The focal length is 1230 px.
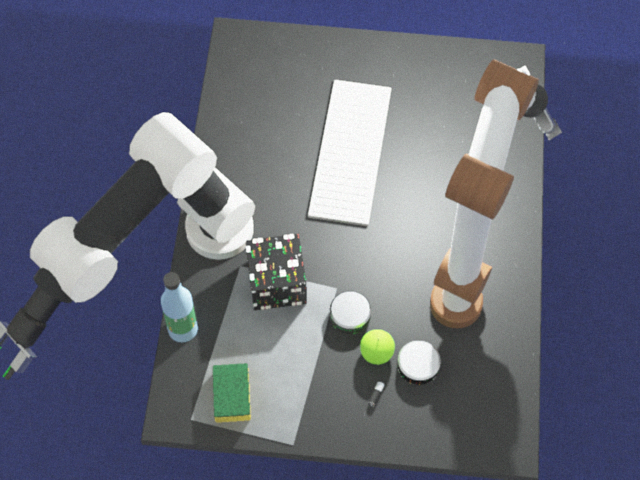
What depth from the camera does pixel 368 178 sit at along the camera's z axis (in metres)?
2.682

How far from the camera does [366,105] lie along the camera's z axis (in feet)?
9.094

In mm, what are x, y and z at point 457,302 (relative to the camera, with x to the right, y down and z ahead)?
(276, 126, 2475)

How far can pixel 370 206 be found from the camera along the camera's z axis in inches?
104.48

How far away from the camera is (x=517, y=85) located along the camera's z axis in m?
2.187

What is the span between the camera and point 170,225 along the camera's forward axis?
11.039 ft

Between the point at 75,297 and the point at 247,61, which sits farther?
the point at 247,61

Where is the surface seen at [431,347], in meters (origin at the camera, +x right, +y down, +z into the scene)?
(0.224, 0.216, 2.476)

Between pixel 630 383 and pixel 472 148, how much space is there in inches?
50.55

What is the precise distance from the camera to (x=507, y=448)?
2415 millimetres

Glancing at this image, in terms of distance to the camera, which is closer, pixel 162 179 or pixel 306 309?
pixel 162 179

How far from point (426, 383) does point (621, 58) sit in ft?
5.181

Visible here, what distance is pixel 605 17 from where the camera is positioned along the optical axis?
3.707 m

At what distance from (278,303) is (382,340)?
23.6cm

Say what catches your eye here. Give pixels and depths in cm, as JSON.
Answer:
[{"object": "bottle", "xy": [178, 309], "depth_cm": 238.8}, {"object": "sponge", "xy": [231, 392], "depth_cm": 242.6}]

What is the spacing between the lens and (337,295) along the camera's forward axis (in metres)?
2.530

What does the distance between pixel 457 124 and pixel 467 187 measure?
75.2 centimetres

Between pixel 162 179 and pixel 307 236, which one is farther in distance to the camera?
pixel 307 236
